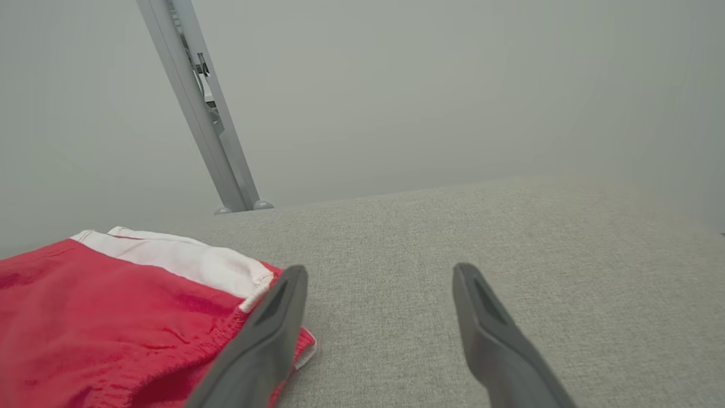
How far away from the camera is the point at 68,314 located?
0.695 ft

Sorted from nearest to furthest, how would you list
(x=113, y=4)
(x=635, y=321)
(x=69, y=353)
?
1. (x=69, y=353)
2. (x=635, y=321)
3. (x=113, y=4)

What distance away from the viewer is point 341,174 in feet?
2.190

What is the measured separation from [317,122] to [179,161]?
0.256 meters

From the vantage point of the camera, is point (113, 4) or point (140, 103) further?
point (140, 103)

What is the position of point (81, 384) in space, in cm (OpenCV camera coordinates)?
(-12.3, 7.9, 15.1)

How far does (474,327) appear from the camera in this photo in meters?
0.081

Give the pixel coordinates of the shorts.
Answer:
[90, 331]

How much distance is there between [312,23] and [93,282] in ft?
1.497

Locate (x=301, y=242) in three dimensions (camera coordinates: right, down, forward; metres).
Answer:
(-0.054, 0.034, 0.315)

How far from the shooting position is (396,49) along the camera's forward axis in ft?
1.861

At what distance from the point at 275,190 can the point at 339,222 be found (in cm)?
37.5

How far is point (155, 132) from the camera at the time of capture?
2.075 feet

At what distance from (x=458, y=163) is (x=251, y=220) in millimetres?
400

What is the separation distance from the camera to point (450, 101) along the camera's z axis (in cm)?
59.8

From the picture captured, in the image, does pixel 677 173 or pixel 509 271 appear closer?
pixel 509 271

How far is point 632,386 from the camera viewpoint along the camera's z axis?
15.7cm

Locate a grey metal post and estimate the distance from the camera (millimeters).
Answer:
[200,83], 605 millimeters

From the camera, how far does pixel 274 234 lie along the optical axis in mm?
337
